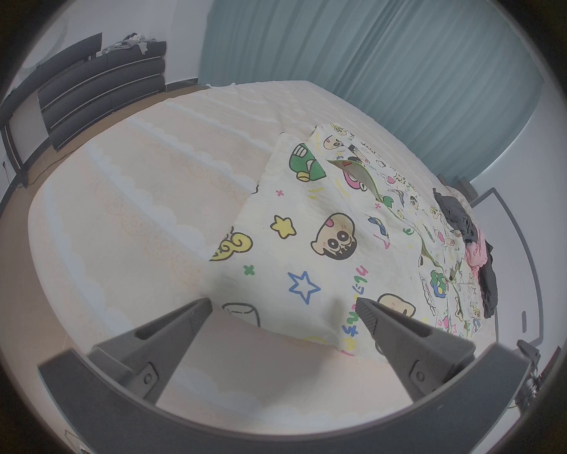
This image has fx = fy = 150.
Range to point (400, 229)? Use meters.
About 0.196 m.

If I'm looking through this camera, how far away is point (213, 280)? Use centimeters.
About 9.0 cm.

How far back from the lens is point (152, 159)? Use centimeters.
About 12.3 cm.

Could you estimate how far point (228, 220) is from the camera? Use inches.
About 4.6 in.

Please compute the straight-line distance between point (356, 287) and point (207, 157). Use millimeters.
About 198 mm.

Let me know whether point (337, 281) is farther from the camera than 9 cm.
Yes.

